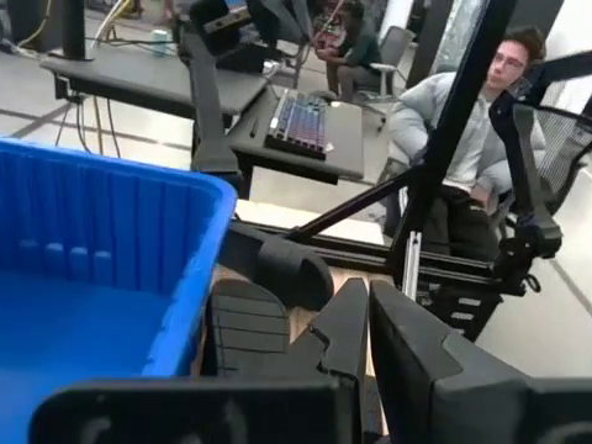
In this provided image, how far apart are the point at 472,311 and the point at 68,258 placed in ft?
2.31

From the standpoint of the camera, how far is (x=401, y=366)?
7.3 centimetres

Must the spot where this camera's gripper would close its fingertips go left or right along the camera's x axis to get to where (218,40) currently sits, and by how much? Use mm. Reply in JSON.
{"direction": "left", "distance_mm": 99}

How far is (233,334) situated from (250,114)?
2.395ft

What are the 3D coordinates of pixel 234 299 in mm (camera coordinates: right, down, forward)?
(-76, 97, 512)

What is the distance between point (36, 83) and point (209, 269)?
12.540 ft

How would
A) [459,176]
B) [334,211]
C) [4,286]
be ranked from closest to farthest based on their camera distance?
[4,286] < [334,211] < [459,176]

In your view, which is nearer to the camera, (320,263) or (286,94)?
(320,263)

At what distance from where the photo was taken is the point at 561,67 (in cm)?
62.0

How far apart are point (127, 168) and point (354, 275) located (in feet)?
1.35

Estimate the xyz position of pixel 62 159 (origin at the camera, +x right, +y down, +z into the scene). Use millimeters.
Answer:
(-279, -75, 504)

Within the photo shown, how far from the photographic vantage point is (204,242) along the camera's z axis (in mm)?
407

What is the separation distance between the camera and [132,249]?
56.6cm

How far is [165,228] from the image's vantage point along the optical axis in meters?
0.55

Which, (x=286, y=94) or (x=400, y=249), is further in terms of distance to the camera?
(x=286, y=94)

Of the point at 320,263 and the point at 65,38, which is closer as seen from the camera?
the point at 320,263

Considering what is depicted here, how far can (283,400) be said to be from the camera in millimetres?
35

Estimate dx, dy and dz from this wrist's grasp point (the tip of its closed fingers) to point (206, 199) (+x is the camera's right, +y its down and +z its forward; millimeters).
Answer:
(-130, -48, 402)

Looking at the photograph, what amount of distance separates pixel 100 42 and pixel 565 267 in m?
2.61

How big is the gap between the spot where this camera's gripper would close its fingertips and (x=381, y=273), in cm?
65.0

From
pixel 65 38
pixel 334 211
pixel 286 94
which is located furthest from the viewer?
pixel 286 94

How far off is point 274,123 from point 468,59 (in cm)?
57.1

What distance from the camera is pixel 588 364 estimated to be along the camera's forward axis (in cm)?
170.8

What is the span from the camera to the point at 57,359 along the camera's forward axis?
0.49 metres

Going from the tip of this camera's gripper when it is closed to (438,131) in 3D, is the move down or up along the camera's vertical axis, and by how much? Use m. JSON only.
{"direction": "up", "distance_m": 0.159}

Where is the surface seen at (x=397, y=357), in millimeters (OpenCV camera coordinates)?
(19, 26, 74)

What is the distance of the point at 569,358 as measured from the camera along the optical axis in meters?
1.71
